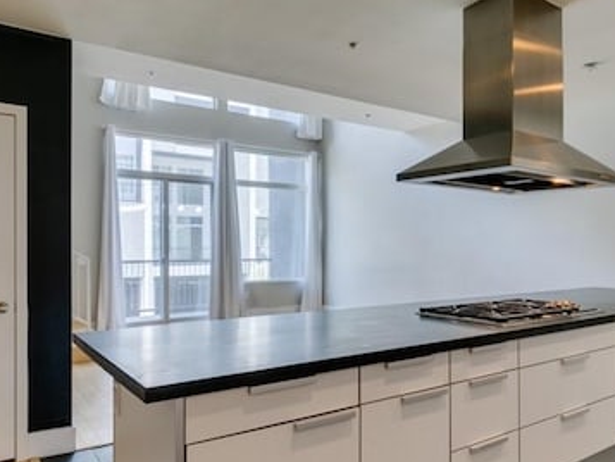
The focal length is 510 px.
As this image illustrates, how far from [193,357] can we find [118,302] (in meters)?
5.48

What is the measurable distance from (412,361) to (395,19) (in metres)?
2.04

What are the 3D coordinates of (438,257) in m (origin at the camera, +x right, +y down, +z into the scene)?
(1.70, 0.35, 6.56)

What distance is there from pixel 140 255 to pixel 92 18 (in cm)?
464

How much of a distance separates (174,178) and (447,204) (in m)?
3.82

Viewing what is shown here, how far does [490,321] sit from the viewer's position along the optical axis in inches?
84.8

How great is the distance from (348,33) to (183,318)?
5.39 m

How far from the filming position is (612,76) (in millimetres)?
3964

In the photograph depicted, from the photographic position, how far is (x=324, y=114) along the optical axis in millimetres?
6074

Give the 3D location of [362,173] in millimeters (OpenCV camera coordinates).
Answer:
(846, -882, 7812)

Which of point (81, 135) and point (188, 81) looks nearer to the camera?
point (188, 81)

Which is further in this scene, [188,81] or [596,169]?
[188,81]

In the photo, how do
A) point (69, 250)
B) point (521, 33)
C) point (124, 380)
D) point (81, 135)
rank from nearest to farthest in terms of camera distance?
point (124, 380)
point (521, 33)
point (69, 250)
point (81, 135)

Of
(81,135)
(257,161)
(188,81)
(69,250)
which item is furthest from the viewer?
(257,161)

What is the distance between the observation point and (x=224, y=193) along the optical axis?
296 inches

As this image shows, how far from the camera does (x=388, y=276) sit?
729 centimetres

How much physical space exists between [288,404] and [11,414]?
7.16 feet

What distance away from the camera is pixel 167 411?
1.36 metres

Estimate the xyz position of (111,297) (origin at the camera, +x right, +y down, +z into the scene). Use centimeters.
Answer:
(-254, 86, 654)

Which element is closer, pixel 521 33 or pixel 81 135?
pixel 521 33

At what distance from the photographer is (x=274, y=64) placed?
372 centimetres

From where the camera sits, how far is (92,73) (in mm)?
4204

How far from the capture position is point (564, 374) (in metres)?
2.24
